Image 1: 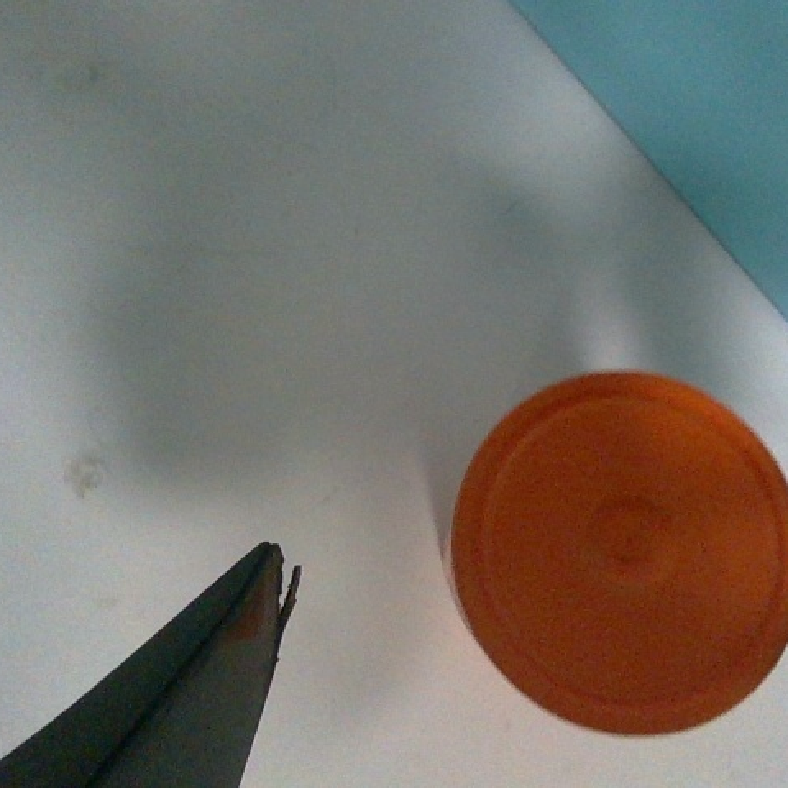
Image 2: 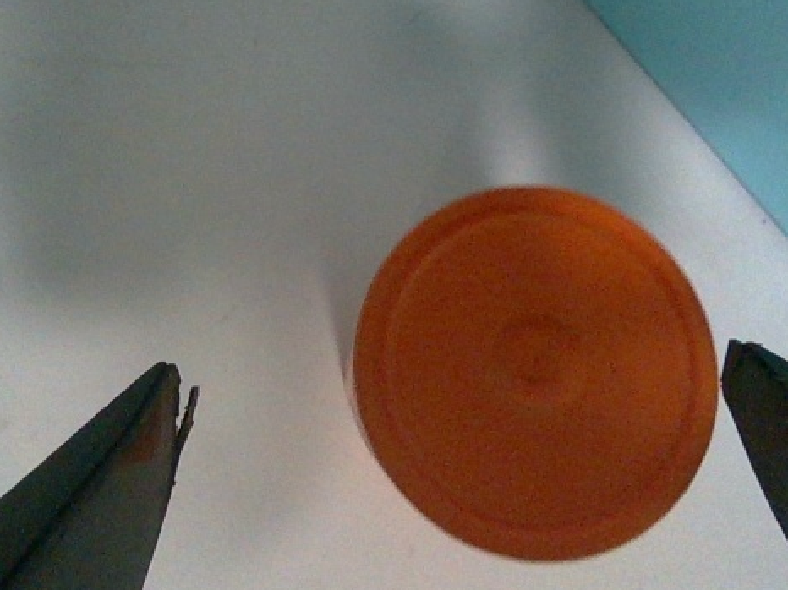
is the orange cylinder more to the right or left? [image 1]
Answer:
right
